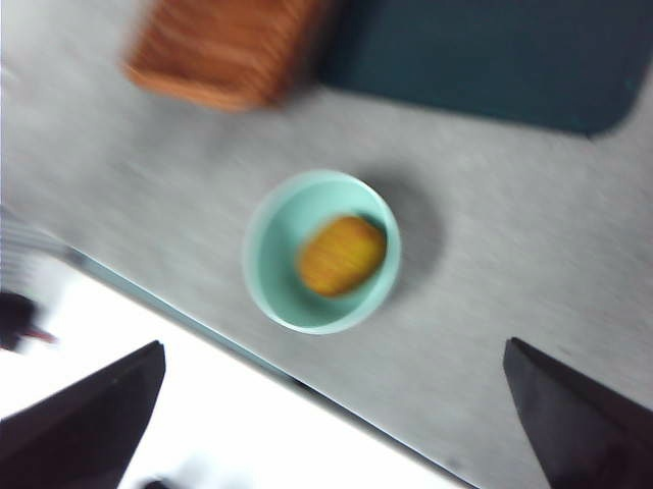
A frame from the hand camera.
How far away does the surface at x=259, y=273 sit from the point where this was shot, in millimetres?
~355 mm

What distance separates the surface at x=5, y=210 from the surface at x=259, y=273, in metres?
~0.443 m

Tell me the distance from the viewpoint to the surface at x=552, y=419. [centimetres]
~10.0 cm

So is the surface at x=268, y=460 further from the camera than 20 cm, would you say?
Yep

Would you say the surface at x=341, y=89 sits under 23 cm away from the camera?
Nope

